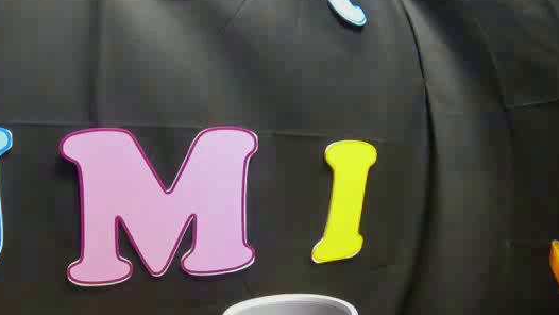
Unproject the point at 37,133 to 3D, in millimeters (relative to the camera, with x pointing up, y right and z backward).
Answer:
(47, -356, -414)

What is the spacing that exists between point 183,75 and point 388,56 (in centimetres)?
55.9

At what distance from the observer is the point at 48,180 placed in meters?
0.416

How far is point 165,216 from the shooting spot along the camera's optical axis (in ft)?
1.649

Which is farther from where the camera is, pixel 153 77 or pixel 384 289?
pixel 384 289

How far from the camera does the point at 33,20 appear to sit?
42.7cm

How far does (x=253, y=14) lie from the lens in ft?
2.084

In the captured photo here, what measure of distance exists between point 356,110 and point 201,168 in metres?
0.379

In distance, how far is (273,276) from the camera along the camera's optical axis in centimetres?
59.4

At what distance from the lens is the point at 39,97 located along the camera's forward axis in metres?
0.421

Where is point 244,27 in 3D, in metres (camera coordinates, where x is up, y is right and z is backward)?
(0.282, -0.046, -0.620)

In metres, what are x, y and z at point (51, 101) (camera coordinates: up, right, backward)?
(0.106, -0.340, -0.430)

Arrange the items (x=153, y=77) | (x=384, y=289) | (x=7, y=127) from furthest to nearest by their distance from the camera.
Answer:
(x=384, y=289)
(x=153, y=77)
(x=7, y=127)

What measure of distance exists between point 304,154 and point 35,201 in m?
0.477

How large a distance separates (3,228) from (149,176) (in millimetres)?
253

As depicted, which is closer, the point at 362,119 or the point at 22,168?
the point at 22,168

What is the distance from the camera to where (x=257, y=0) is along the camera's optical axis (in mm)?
648

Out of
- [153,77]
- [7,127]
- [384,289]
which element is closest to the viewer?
[7,127]

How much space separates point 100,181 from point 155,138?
116mm

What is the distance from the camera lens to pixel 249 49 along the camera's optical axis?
61.6cm

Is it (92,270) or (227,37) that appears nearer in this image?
(92,270)

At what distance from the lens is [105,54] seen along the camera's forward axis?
483 mm

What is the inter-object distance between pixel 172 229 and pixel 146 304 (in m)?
0.161
